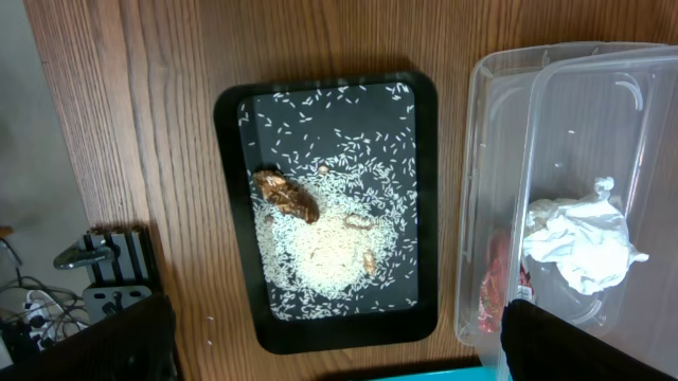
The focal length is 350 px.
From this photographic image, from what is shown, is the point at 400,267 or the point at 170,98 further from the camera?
the point at 400,267

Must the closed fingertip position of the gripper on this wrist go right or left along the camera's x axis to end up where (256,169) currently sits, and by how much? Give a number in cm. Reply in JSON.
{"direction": "left", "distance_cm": 8.0}

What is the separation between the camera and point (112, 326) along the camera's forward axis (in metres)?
0.072

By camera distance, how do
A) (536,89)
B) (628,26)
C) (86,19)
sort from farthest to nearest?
(628,26) → (86,19) → (536,89)

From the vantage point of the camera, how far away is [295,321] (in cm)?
39.0

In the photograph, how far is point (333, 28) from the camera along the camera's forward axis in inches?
11.84

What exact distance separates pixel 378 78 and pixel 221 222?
21.0 centimetres

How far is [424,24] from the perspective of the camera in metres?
0.303

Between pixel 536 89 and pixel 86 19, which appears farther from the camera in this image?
pixel 86 19

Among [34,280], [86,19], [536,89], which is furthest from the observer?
[34,280]

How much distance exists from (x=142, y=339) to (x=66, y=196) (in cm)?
119.2

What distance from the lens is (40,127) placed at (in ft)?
3.070

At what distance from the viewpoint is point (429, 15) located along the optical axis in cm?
30.1

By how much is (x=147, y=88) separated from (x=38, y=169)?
95.5 centimetres

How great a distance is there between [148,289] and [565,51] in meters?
0.463

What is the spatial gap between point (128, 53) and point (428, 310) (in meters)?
0.397

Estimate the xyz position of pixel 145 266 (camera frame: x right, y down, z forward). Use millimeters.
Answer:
(-199, 76, 348)

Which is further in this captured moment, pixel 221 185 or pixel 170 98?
pixel 221 185

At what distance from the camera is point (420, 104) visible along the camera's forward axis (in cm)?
32.0

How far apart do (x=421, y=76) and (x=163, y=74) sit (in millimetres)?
231

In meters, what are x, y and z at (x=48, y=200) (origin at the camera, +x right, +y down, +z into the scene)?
(-0.859, 0.027, 0.997)

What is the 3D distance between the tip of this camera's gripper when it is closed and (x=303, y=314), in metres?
0.314

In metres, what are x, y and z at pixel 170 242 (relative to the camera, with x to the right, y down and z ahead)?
(-0.178, 0.054, 0.357)

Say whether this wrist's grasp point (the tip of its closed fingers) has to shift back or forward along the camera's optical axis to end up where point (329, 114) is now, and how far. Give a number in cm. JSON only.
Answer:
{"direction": "forward", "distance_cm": 22.4}

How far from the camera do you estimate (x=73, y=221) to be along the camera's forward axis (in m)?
1.018

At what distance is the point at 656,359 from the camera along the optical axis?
42.9 cm

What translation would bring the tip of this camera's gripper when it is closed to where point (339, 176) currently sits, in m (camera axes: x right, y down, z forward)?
(-0.001, -0.049, 0.242)
